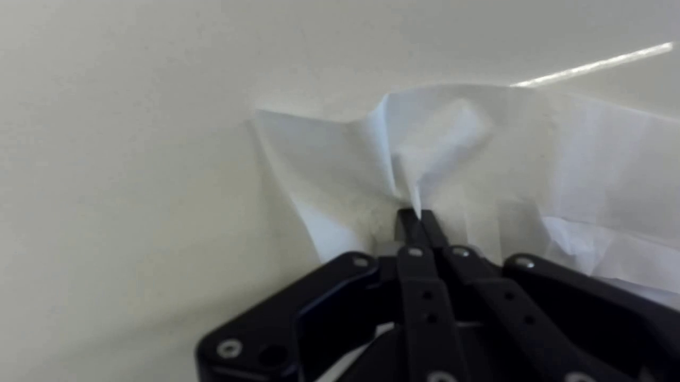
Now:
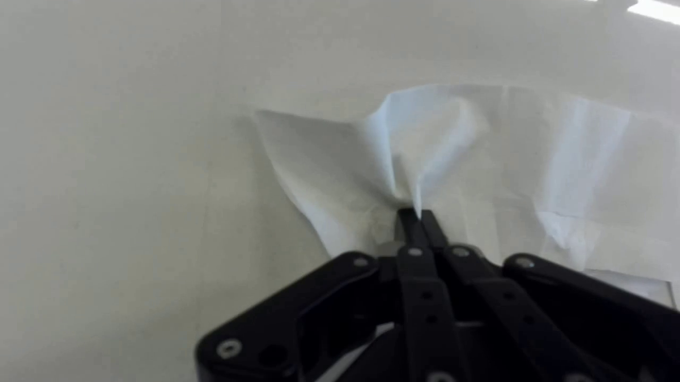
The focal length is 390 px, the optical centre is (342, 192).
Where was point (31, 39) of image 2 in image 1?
[179, 161]
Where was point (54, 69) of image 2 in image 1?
[204, 177]
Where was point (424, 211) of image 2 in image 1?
moved
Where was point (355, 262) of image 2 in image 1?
on the gripper
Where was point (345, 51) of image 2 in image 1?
[430, 52]
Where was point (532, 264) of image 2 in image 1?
on the gripper
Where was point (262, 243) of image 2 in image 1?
hidden
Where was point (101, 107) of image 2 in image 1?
[249, 192]
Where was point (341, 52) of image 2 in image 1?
[426, 54]
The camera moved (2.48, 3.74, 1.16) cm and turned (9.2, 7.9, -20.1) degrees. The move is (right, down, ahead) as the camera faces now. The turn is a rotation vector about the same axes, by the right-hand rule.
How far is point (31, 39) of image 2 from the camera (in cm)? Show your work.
Same point in image 1: (179, 161)
Lens distortion: small
Without the rotation = (179, 161) rotated by (-9.2, -7.9, 20.1) degrees = (126, 156)
Shift in y = 156 - 39 = 117 px
Pixels from centre = 156 - 192 = -36 px
Depth = (focal length * move down - pixels from centre * move ahead) / shift = (390 * 3.74 - (-36) * 1.16) / 117 = (1458.6 - (-41.76)) / 117 = 1500.36 / 117 = 12.8 cm
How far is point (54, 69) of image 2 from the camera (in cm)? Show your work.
Same point in image 1: (204, 177)
Lens distortion: small
Without the rotation = (204, 177) rotated by (-9.2, -7.9, 20.1) degrees = (145, 181)
Shift in y = 181 - 69 = 112 px
Pixels from centre = 181 - 192 = -11 px
Depth = (focal length * move down - pixels from centre * move ahead) / shift = (390 * 3.74 - (-11) * 1.16) / 112 = (1458.6 - (-12.76)) / 112 = 1471.36 / 112 = 13.1 cm
